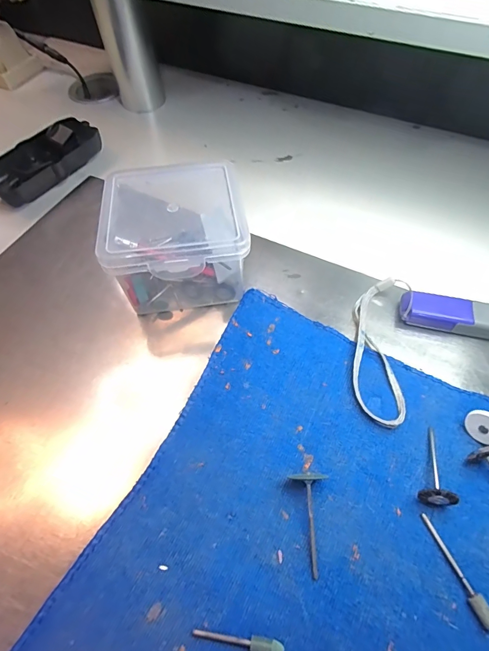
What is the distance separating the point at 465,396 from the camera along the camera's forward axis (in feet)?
0.727

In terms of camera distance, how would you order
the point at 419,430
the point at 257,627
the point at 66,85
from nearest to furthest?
the point at 257,627 → the point at 419,430 → the point at 66,85

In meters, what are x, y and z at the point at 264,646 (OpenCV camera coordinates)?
(0.009, 0.142, 0.160)

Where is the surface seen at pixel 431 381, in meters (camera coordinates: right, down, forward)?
(0.117, 0.035, 0.229)

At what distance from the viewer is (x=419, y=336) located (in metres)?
0.253

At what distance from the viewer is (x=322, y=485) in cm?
19.9

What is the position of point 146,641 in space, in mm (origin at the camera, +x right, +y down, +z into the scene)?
(-45, 146, 168)

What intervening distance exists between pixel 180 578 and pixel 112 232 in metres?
0.191

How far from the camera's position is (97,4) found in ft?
1.074

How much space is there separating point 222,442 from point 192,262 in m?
0.107

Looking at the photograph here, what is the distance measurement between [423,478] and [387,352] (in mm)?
77

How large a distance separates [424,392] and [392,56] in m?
0.319

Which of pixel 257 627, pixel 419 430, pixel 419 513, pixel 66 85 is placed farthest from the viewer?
pixel 66 85

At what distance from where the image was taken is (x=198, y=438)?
214 millimetres

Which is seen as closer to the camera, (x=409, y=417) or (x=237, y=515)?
(x=237, y=515)

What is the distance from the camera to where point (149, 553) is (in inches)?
7.30

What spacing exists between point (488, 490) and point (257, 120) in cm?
38.2

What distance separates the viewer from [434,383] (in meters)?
0.228

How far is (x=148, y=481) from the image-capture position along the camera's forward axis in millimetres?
201

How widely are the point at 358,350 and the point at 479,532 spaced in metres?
0.111

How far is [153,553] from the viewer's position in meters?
0.185

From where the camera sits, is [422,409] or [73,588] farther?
[422,409]

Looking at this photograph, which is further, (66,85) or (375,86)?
(66,85)
